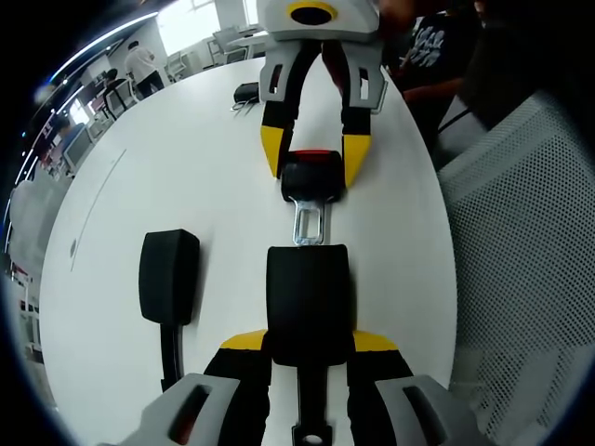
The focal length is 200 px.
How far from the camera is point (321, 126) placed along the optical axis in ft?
0.663

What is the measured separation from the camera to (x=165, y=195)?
17.7 centimetres

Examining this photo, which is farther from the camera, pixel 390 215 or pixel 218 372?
pixel 390 215

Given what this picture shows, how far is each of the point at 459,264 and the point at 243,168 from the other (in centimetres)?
23.5

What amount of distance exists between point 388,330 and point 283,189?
0.130 m

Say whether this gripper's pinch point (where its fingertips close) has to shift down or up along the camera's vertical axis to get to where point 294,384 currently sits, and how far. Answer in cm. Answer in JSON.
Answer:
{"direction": "down", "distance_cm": 4.0}

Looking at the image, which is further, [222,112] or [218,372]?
[222,112]

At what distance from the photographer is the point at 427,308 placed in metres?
0.119

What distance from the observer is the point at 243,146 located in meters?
0.196

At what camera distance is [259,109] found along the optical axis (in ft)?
0.755

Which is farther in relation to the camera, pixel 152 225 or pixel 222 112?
pixel 222 112

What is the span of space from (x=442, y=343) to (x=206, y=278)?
190 millimetres

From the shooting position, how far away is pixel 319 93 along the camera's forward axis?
0.795 ft

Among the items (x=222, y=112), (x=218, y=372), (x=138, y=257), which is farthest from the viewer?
(x=222, y=112)

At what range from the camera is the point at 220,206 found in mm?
164

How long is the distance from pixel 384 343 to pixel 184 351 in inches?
5.68

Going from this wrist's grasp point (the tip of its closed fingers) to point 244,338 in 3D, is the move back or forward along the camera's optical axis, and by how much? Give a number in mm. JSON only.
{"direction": "back", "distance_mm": 25}

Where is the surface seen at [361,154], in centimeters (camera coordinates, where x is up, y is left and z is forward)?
(6.4, -4.2, 13.9)

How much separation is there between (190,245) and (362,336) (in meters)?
0.135

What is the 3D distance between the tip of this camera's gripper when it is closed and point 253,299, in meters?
0.046

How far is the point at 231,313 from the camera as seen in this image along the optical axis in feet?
0.418

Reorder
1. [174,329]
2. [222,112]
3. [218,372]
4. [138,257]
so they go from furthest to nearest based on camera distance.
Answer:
[222,112]
[138,257]
[174,329]
[218,372]

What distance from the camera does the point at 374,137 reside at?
192 mm

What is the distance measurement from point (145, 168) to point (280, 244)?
0.824ft

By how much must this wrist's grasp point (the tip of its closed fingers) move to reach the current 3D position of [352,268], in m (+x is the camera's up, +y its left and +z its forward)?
(0.036, -0.029, 0.021)

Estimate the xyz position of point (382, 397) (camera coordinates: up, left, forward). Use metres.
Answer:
(-0.049, -0.023, 0.042)

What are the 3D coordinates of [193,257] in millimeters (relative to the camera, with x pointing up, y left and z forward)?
(-16, 89, 137)
